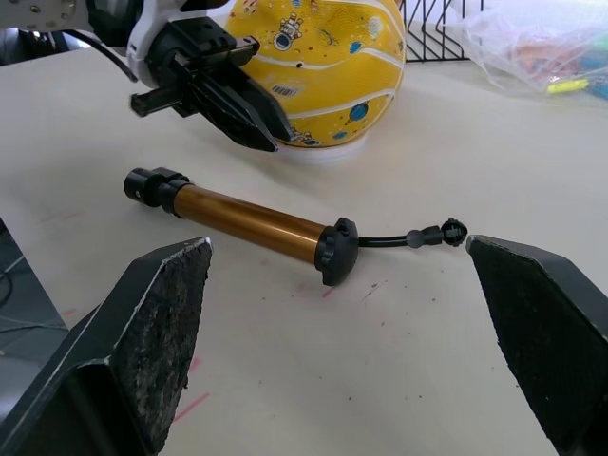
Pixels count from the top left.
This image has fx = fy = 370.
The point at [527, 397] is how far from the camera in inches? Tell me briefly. About 3.1in.
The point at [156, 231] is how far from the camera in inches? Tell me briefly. About 11.7in.
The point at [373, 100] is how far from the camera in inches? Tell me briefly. About 12.4in.
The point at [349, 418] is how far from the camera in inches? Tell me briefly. About 7.2in.
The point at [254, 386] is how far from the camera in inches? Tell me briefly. About 7.8in.
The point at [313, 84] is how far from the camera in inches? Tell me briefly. About 12.1in.
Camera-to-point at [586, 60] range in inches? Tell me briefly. About 18.4in.
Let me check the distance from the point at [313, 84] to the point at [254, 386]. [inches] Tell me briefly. About 9.2in.
